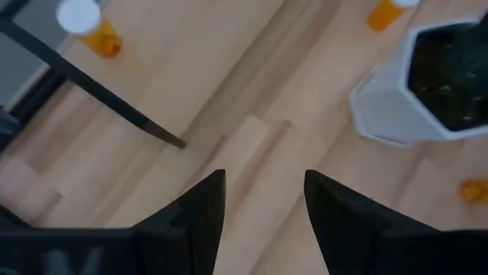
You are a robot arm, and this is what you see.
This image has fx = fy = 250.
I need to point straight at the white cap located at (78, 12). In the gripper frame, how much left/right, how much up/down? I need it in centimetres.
19 cm to the left; 9 cm up

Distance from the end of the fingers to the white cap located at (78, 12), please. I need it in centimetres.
29 cm

